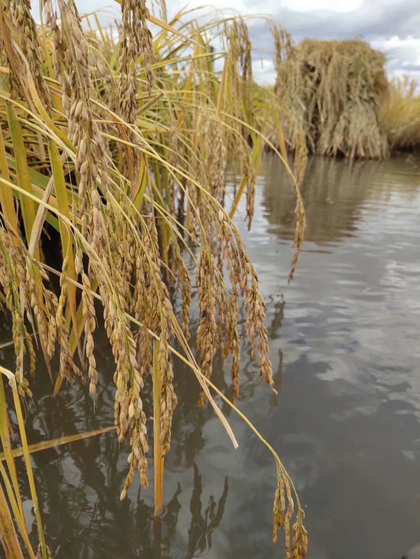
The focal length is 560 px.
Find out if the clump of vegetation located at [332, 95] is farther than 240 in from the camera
Nope
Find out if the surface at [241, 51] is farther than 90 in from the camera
Nope
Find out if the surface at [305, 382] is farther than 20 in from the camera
Yep
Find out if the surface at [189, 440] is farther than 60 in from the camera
Nope
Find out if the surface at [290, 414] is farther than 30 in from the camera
Yep
